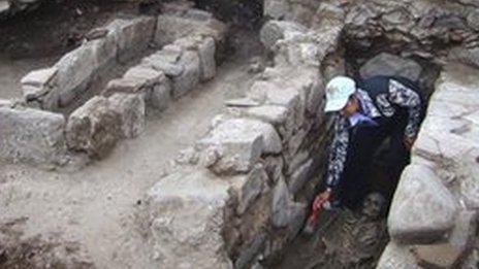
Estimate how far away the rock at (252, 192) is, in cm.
512.5
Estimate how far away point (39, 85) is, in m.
6.059
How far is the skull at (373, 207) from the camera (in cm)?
632.4
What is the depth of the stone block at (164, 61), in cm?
669.9
